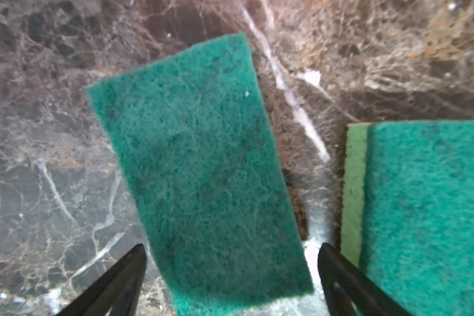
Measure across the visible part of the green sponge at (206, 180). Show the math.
Actual size: about 6.7 cm
Edge pixels: (135, 200), (279, 161)
Apparent size = sqrt((279 - 135)^2 + (200 - 161)^2) = 149 px
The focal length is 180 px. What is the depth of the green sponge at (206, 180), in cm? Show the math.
Distance = focal length * actual size / apparent size = 180 * 6.7 / 149 = 8.1 cm
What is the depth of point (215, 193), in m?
0.08
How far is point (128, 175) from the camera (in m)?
0.08
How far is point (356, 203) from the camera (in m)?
0.09
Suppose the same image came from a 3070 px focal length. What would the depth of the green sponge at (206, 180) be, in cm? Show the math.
Distance = focal length * actual size / apparent size = 3070 * 6.7 / 149 = 138.0 cm
